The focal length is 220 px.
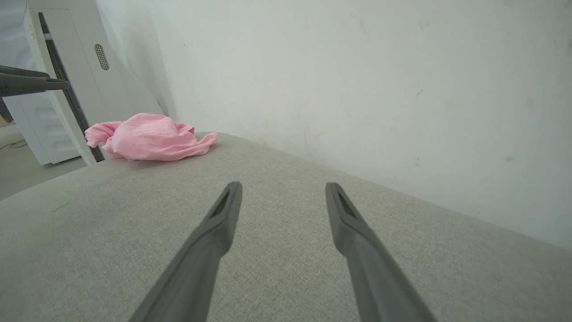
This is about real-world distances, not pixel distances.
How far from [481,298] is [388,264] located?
0.610 ft

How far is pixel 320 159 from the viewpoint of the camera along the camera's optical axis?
0.571 meters

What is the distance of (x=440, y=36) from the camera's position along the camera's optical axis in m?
0.327

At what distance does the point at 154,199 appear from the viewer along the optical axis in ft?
0.942

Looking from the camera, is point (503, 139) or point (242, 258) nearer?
point (242, 258)

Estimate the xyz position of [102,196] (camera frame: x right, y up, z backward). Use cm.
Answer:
(-25.3, -5.0, -30.0)

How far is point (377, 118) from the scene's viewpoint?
1.439ft

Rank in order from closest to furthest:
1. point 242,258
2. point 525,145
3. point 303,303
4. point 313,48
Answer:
point 303,303
point 242,258
point 525,145
point 313,48

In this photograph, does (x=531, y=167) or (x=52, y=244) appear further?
(x=531, y=167)

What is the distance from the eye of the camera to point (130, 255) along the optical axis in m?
0.207

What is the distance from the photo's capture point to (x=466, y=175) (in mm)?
374

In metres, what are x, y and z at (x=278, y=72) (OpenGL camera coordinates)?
(-0.015, 0.222, -0.554)

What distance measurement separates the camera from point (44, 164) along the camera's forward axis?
4.039ft

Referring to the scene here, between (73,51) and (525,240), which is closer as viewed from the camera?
(525,240)

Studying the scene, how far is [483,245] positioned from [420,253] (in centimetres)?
8.1

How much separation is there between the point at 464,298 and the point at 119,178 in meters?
0.451

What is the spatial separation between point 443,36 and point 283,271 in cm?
39.7

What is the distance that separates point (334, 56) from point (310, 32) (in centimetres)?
7.6

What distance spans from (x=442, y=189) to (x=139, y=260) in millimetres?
480

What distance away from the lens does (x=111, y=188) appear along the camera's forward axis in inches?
12.54

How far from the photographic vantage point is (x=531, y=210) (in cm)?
33.0

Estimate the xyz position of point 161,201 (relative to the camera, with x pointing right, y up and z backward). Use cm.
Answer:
(-15.8, -5.3, -28.3)

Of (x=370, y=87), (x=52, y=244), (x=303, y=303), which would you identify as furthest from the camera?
(x=370, y=87)
